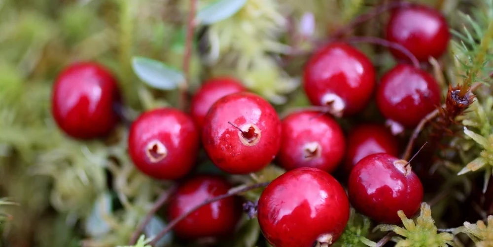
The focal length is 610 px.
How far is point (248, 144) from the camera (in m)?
0.084
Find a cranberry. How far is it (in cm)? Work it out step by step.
Location: (241, 133)
Endpoints: (235, 173), (247, 92)
Span in pixels = √((247 - 235)² + (173 - 92)²) = 82 px
Real span ≈ 1.1 cm
Depth = focal length · real span / span in pixels = 610 · 1.1 / 82 = 8.2 cm
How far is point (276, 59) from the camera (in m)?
0.117
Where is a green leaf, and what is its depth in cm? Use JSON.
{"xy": [157, 73], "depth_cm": 10.5}
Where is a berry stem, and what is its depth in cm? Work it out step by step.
Location: (386, 44)
Endpoints: (347, 38), (418, 61)
Span in pixels = √((418 - 347)² + (61 - 38)²) = 75 px
Real span ≈ 1.2 cm
Depth = focal length · real span / span in pixels = 610 · 1.2 / 75 = 9.8 cm
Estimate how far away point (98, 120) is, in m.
0.105
